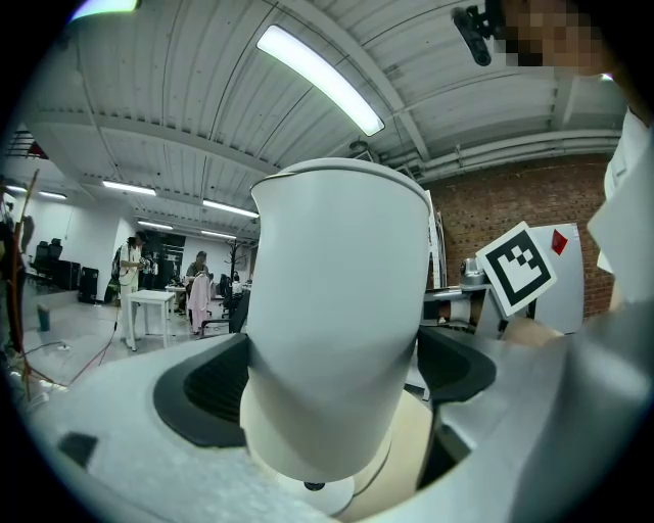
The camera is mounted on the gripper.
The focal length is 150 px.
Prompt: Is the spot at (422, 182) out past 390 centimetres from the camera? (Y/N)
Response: N

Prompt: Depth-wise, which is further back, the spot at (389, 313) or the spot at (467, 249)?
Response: the spot at (467, 249)

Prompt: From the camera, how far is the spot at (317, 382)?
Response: around 7.9 centimetres

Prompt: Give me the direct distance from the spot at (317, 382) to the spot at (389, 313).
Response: around 6.1 centimetres

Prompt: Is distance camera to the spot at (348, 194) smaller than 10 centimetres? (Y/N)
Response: Y

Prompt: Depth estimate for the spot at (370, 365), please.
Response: around 8.0 centimetres

